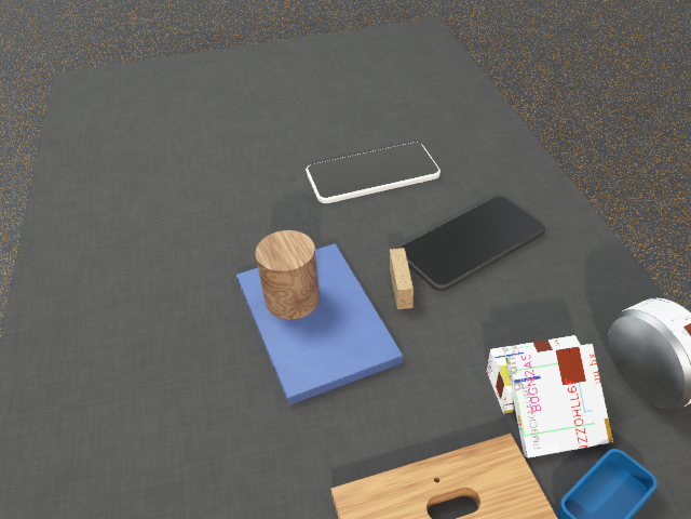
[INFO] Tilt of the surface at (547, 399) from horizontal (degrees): 38
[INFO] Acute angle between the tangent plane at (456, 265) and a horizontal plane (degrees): 0
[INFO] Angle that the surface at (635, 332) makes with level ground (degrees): 90
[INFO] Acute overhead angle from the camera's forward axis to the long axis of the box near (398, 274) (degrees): 2
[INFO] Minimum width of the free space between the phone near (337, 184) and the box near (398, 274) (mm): 123
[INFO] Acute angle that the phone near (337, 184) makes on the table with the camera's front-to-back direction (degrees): 76
